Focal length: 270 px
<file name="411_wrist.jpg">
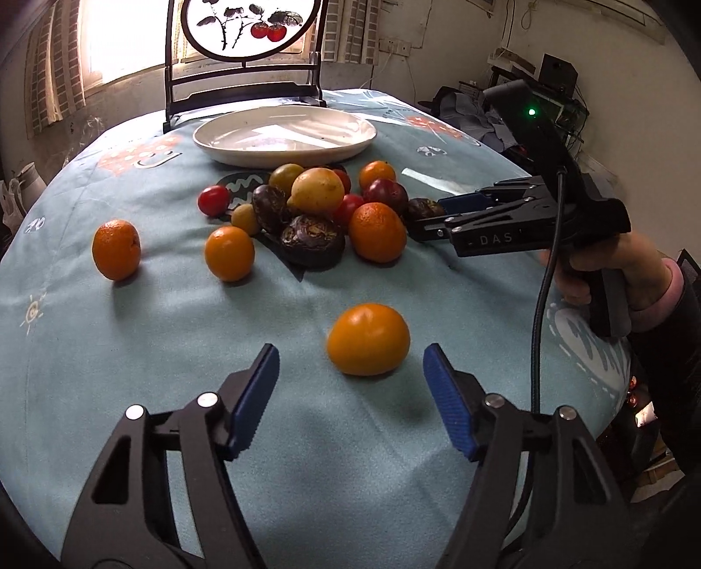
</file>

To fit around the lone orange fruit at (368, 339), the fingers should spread 4 cm.
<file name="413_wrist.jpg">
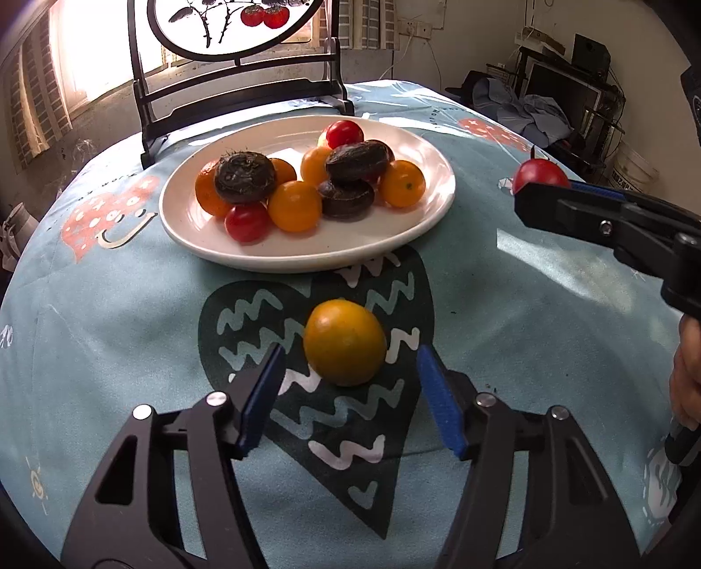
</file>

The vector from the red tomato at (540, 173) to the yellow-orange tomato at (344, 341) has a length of 11 cm.
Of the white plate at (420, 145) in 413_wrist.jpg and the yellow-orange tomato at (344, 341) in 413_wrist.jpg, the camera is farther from the white plate.
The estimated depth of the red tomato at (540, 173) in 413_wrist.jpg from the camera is 8 cm.
